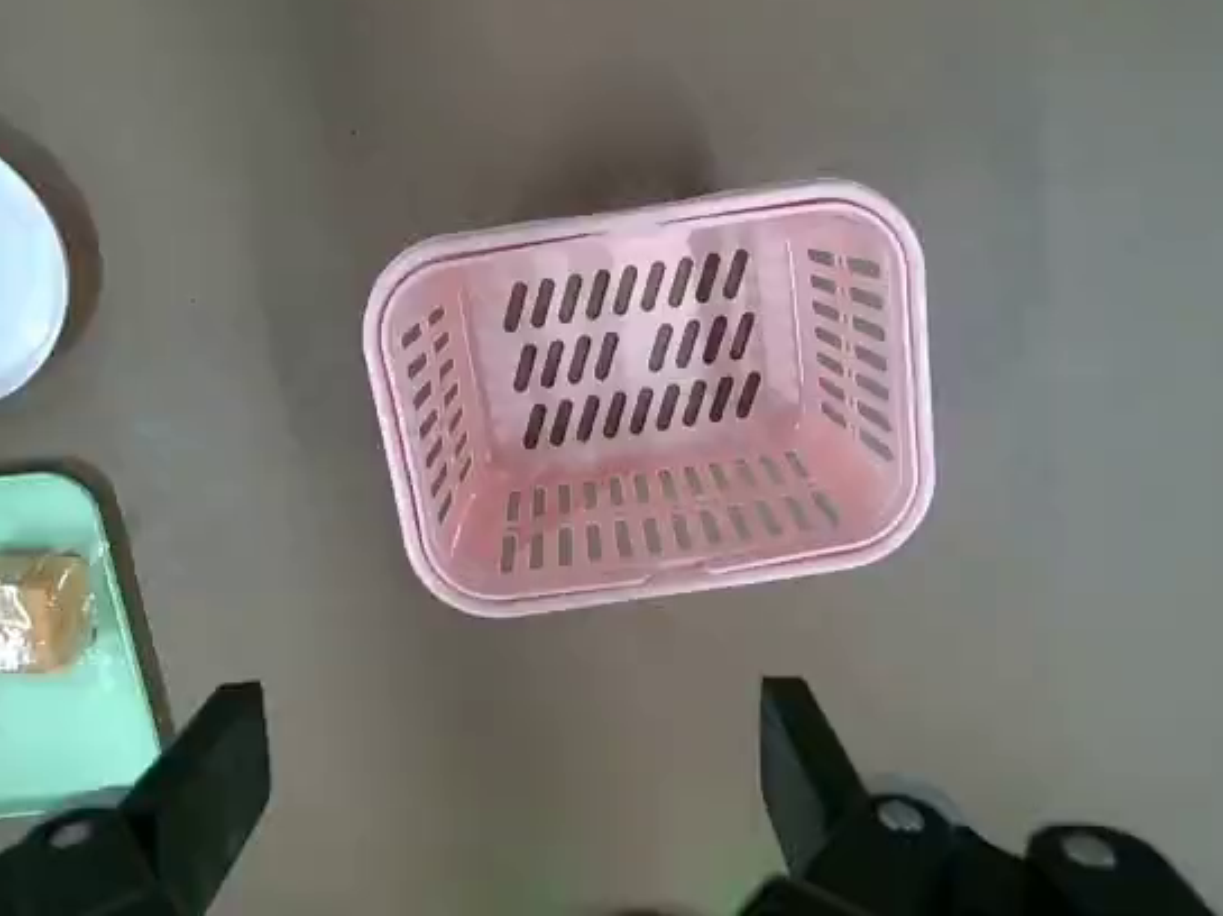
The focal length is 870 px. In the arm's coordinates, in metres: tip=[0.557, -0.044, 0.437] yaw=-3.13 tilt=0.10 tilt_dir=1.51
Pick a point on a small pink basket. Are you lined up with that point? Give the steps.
Small pink basket: pixel (654, 400)
Where the gripper would land: (562, 323)
Gap right in the picture ≈ 0.061 m
Gap up in the picture ≈ -0.053 m
Picture right, in the arm's axes = (cos(yaw), sin(yaw)) = (cos(-3.13), sin(-3.13)) = (-1.000, -0.012)
Picture up, in the arm's axes = (-sin(yaw), cos(yaw)) = (0.012, -1.000)
Move = gap right × picture right + gap up × picture up = 0.061 × (-1.000, -0.012) + (-0.053) × (0.012, -1.000) = (-0.062, 0.052) m
Target = tip + move = (0.557, -0.044) + (-0.062, 0.052) = (0.495, 0.008) m
Length of the move = √((-0.062)² + 0.052²) = 0.081 m
Lined up (within 0.02 m)? 0.081 ≥ 0.02, so no
